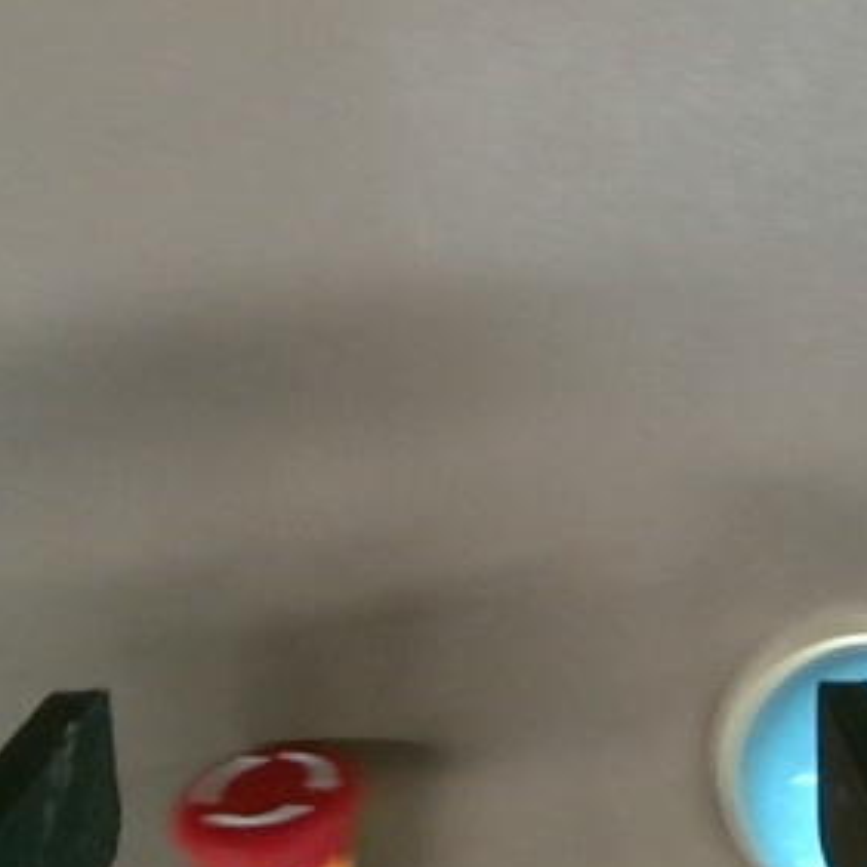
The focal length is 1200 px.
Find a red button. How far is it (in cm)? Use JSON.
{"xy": [266, 816], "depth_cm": 24.1}
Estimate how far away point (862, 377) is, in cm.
26.5
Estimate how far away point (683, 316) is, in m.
0.263
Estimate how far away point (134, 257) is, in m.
0.260
